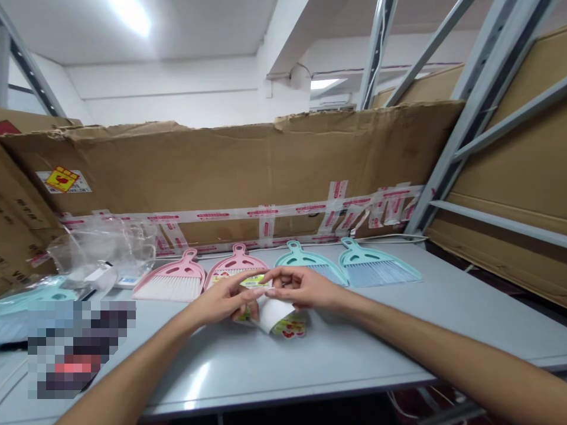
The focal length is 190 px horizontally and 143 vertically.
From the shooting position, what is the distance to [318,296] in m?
0.321

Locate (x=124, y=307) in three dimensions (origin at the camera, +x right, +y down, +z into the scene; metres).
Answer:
(-0.344, 0.276, 0.346)

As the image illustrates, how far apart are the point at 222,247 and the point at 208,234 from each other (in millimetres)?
89

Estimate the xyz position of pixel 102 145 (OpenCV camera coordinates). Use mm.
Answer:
(-367, -183, 319)

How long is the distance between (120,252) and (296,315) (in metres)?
0.461

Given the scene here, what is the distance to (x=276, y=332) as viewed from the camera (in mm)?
344

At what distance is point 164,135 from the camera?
342mm

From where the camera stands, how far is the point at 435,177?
596mm

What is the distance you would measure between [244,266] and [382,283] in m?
0.332

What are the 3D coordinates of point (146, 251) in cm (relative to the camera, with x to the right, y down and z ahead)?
(-35.8, 13.7, 42.9)

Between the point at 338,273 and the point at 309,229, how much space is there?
179 mm

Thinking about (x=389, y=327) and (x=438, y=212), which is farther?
(x=438, y=212)

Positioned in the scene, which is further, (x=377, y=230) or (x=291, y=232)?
(x=377, y=230)

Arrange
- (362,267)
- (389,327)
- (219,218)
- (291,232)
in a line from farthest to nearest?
(291,232)
(362,267)
(219,218)
(389,327)

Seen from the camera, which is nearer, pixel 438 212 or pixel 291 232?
pixel 291 232

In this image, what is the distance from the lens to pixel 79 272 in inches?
15.42

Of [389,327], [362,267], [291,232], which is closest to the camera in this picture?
[389,327]

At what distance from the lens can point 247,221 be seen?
1.725 feet

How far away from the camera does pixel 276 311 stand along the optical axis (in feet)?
1.042

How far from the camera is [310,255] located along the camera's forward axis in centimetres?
56.3

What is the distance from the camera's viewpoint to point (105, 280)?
0.372m

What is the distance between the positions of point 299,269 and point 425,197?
1.637ft

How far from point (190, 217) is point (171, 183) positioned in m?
0.126
